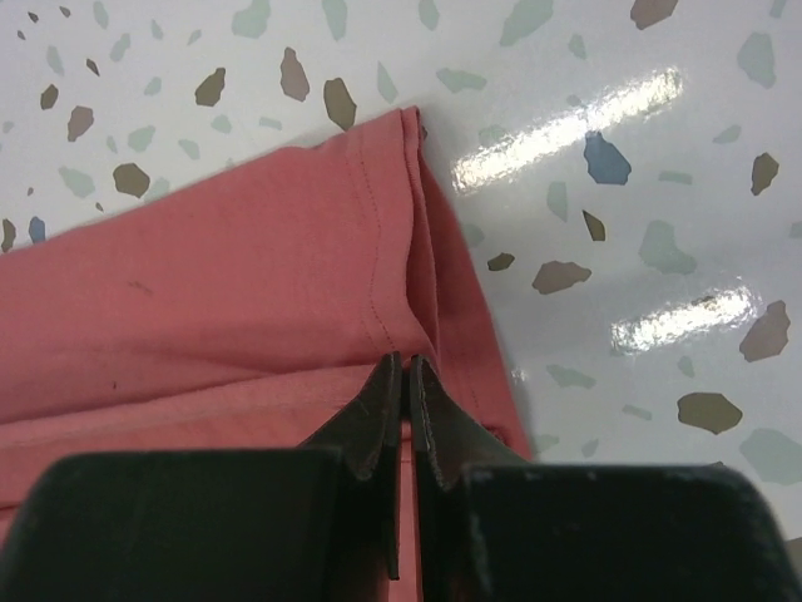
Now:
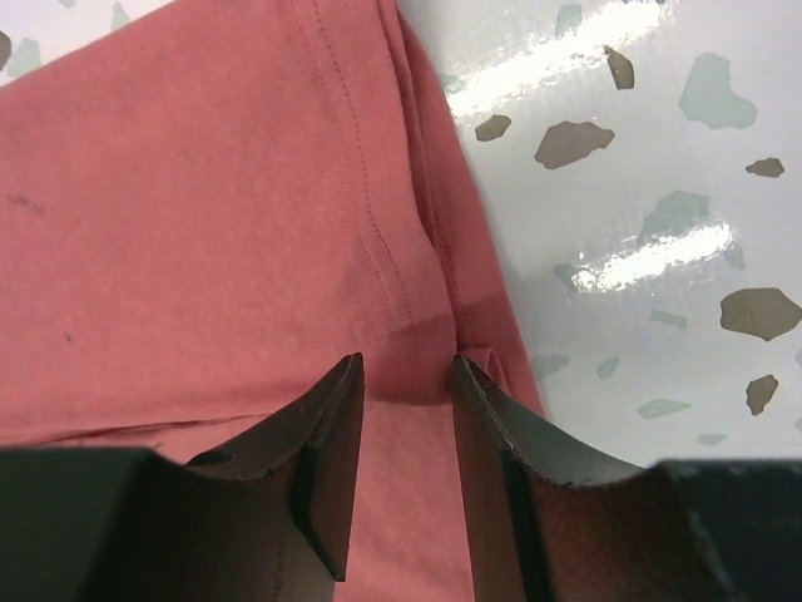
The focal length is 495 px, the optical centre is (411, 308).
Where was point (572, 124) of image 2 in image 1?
[559, 263]
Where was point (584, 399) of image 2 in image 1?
hidden
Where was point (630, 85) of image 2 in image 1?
[602, 239]
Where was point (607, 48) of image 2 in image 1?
[585, 213]
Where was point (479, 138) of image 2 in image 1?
[490, 268]
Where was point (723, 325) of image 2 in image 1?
[680, 419]
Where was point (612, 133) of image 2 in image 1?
[589, 271]
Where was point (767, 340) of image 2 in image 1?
[716, 434]
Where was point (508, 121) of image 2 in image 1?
[512, 257]
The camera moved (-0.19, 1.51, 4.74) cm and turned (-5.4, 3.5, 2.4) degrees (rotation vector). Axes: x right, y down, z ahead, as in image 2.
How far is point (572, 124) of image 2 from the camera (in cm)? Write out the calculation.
Match in image 1: (559, 263)
Lens distortion: small
Without the rotation = (559, 263) rotated by (5.4, -3.5, -2.4) degrees = (525, 211)
Parallax in y = 211 − 124 = 87 px
Pixels from centre = 211 − 308 = -97 px
Depth = (focal length × move down − pixels from centre × move ahead) ÷ parallax = (495 × 1.51 − (-97) × 4.74) ÷ 87 = (747.45 − (-459.78)) ÷ 87 = 1207.23 ÷ 87 = 13.9 cm
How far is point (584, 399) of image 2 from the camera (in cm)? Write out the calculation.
Match in image 1: hidden, so can't triangulate
Estimated depth ≈ 16.1 cm
